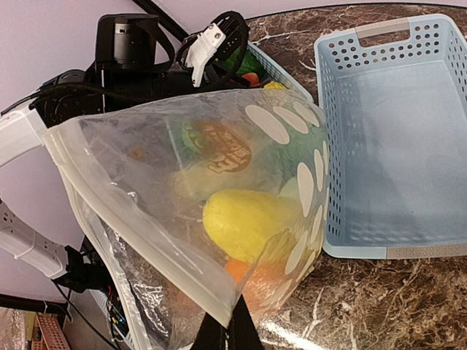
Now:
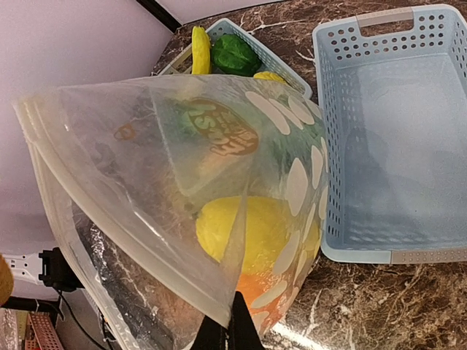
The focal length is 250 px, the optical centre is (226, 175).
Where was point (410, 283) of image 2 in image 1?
[408, 280]
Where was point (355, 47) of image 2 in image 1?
[355, 57]
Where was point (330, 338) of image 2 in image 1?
[332, 334]
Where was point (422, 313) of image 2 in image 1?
[420, 309]
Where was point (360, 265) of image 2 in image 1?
[359, 263]
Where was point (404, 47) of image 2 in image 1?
[402, 55]
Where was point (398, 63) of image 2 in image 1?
[396, 71]
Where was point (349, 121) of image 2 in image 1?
[350, 128]
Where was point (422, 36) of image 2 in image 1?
[418, 45]
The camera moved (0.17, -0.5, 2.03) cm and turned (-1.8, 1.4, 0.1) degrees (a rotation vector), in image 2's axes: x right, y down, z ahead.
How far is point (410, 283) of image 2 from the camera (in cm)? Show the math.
Same point in image 1: (408, 280)
Lens distortion: too large to triangulate
Estimated depth ≈ 20.5 cm
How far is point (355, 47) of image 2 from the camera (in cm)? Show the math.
Same point in image 1: (355, 57)
Lens distortion: too large to triangulate
Estimated depth ≈ 29.0 cm
